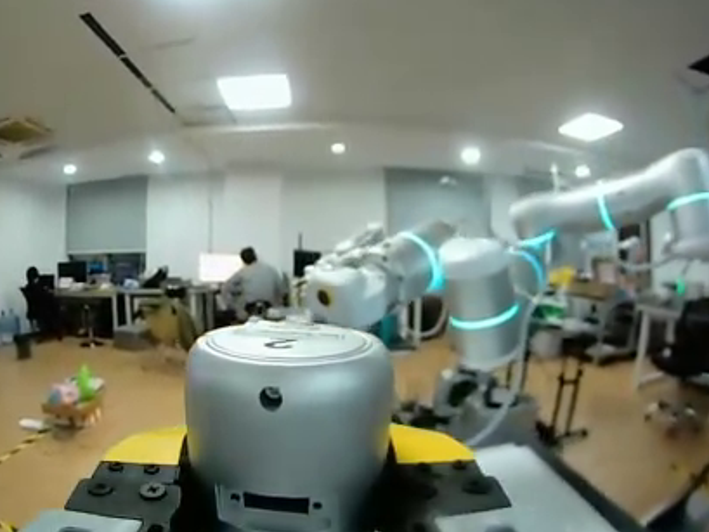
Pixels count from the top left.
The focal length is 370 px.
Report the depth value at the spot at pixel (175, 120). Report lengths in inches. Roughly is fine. Roughly 130 in.
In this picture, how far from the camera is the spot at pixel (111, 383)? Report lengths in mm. Looks like 2659 mm.
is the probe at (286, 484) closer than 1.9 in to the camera nope
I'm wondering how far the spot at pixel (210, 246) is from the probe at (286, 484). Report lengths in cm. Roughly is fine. The distance is about 502 cm.
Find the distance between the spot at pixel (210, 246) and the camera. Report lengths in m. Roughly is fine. I'd estimate 4.69 m.
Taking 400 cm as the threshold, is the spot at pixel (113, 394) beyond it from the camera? nope
